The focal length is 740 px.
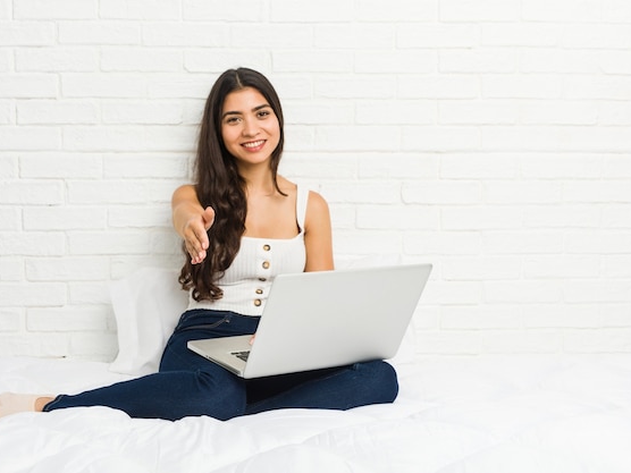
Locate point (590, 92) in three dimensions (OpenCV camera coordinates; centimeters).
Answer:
(86, -45, 232)

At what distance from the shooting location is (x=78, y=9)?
2.19 m

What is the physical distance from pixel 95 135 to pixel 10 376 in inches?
30.3

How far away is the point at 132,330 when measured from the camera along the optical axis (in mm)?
2077

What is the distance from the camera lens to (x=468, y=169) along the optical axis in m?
2.31

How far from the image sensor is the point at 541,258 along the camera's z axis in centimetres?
235

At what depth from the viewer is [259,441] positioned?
4.20ft

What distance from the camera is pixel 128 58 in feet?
7.26

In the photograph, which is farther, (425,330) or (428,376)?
(425,330)

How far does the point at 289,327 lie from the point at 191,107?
1005 millimetres

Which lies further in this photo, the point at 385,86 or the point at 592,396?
the point at 385,86

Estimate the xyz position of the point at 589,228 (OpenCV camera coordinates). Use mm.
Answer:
(867, -25, 2357)

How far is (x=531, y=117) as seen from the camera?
2309mm

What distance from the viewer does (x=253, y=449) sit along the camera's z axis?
49.6 inches

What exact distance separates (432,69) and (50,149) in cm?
118

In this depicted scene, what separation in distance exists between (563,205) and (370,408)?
1094 mm

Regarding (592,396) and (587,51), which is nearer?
(592,396)

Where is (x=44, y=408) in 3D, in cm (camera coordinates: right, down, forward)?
(-56, 36, 155)

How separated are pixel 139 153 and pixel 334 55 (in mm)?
662

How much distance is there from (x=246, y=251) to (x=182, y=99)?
0.54m

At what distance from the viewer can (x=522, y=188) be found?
2.33 meters
